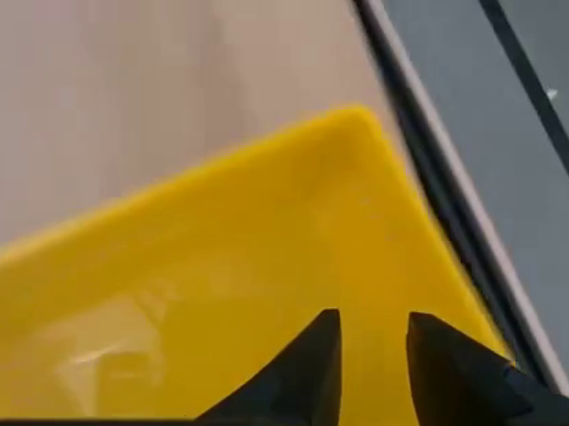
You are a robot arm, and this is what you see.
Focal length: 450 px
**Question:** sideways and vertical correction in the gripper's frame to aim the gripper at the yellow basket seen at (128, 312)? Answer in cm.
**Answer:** The gripper should go 9.6 cm left and 3.2 cm down.

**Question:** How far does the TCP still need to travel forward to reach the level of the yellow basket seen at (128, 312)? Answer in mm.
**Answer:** Roughly 64 mm.

